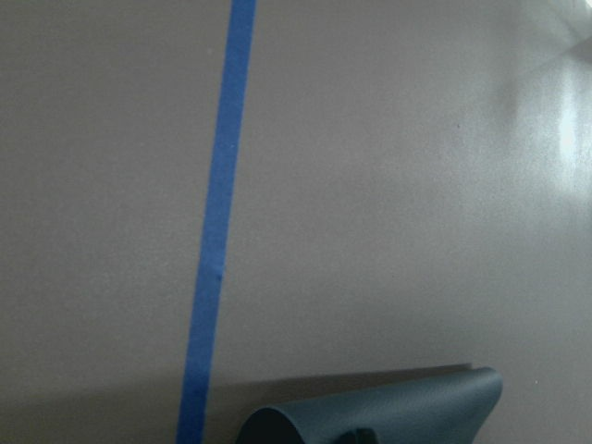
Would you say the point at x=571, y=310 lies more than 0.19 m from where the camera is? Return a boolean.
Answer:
True
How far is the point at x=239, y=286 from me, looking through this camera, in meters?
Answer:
About 0.165 m
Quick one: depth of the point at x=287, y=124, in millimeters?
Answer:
About 177 mm
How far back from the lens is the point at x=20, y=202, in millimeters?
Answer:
About 121 mm
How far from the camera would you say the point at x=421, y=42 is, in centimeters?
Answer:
About 23.0 cm
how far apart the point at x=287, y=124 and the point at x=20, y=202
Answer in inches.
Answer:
About 3.9 in
